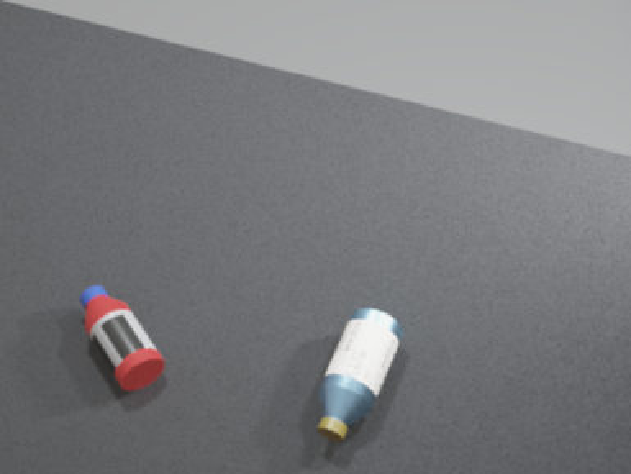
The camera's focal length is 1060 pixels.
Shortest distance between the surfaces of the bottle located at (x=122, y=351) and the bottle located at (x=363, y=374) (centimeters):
18 cm
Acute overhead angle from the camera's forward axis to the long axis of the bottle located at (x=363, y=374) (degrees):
27 degrees
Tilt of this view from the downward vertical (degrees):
33 degrees
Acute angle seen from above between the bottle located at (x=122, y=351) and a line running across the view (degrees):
57 degrees
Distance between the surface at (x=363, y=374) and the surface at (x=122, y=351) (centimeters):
27 cm
